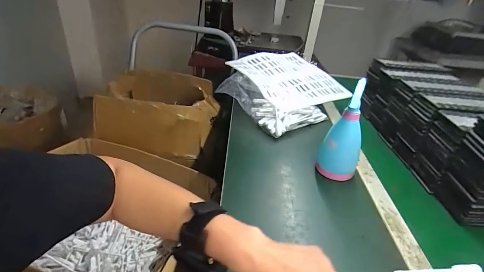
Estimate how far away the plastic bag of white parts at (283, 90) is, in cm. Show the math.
Edge pixels: (239, 58), (320, 121)
True size ≈ 32.1 cm
Apparent size = sqrt((320 - 239)^2 + (121 - 58)^2) = 103 px
Focal length ≈ 280 px
Depth = focal length * true size / apparent size = 280 * 32.1 / 103 = 87.3 cm
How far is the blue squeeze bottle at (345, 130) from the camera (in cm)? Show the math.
Edge pixels: (361, 78), (335, 181)
True size ≈ 21.8 cm
Apparent size = sqrt((361 - 335)^2 + (181 - 78)^2) = 106 px
Depth = focal length * true size / apparent size = 280 * 21.8 / 106 = 57.6 cm
